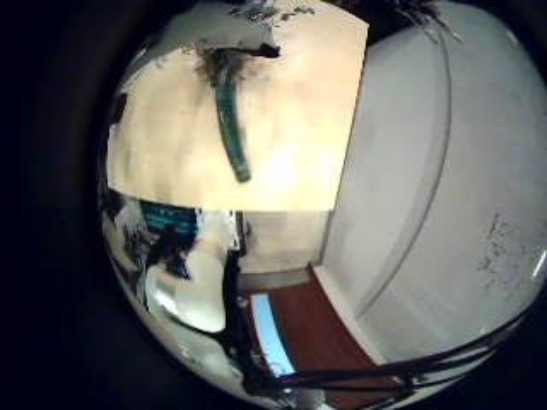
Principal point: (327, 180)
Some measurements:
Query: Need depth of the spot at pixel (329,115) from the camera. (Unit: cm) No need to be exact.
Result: 34 centimeters
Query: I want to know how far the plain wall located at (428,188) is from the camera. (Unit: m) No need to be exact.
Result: 0.50 meters
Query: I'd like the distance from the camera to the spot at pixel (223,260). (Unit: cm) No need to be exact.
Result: 21 centimeters
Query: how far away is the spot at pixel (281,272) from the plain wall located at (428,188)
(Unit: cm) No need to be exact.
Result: 163 centimeters
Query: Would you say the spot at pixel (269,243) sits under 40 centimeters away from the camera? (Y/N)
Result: N
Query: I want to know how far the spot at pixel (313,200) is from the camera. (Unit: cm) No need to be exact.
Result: 40 centimeters
